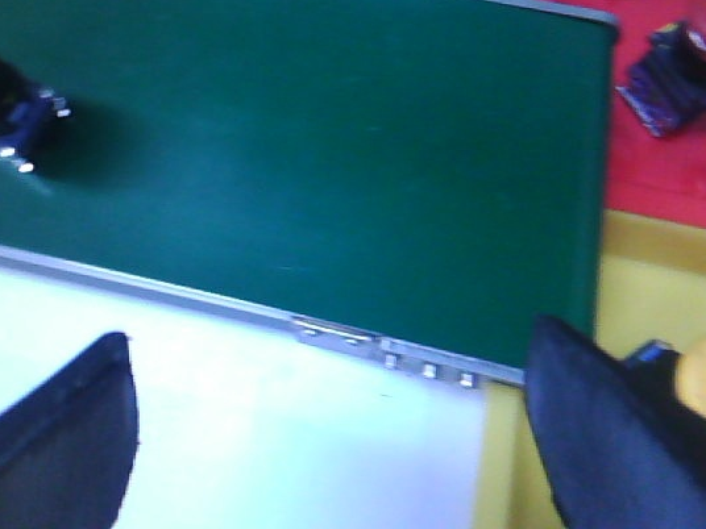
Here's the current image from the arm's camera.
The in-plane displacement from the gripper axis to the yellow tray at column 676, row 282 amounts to 164 mm to the right and 77 mm down.
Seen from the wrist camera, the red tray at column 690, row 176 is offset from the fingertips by 179 mm to the right.
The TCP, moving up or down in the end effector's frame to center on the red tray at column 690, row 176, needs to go 35 mm down.
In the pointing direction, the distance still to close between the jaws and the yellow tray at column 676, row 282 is 183 mm.
